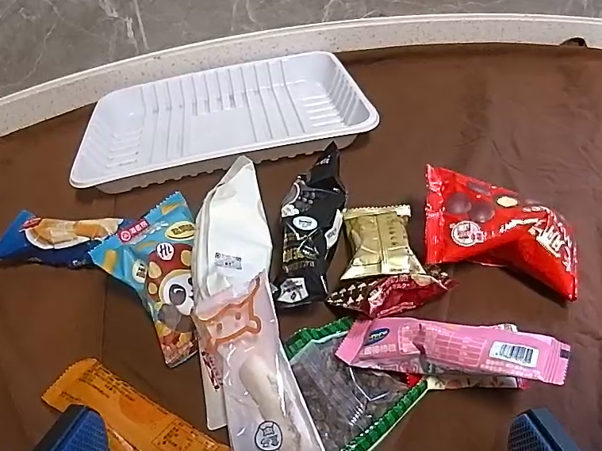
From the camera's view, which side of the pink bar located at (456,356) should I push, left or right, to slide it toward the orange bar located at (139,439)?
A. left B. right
B
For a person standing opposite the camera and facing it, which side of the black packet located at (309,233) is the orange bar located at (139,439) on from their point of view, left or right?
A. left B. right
B
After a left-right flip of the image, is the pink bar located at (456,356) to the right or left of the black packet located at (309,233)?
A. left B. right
A
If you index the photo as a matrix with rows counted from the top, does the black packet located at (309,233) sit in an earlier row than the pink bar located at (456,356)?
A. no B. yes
B
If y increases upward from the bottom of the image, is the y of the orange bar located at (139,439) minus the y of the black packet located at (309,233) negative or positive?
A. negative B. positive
A
